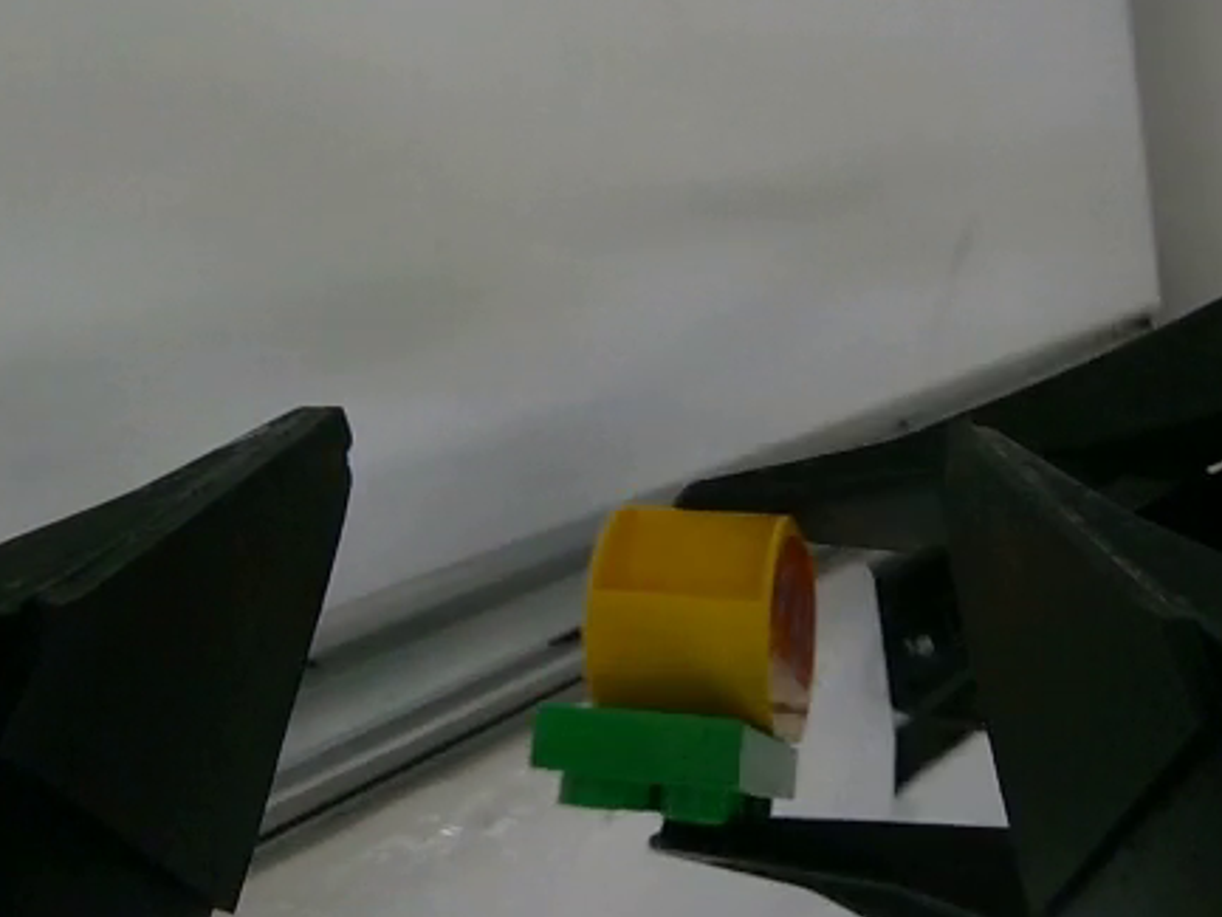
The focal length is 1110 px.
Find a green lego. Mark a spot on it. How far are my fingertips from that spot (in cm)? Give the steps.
Where the fingertips would meet: pixel (637, 442), depth ≈ 14.9 cm
Green lego: pixel (698, 771), depth ≈ 16.4 cm
Forward = object depth - fingertip depth = 16.4 - 14.9 = 1.5 cm
Right of the fingertips ≈ 0.8 cm
Down from the fingertips ≈ 5.1 cm
Distance = sqrt(forward^2 + right^2 + down^2) = sqrt(1.5^2 + 0.8^2 + 5.1^2) = 5.4 cm
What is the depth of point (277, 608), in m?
0.127
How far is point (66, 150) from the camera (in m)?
0.304
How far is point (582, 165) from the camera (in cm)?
42.5
